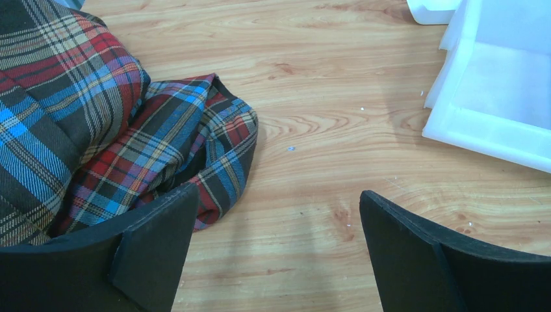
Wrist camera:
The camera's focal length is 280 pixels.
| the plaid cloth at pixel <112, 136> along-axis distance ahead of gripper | 2 in. |
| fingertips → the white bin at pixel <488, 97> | 10 in. |
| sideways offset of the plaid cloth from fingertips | 4 in left. |
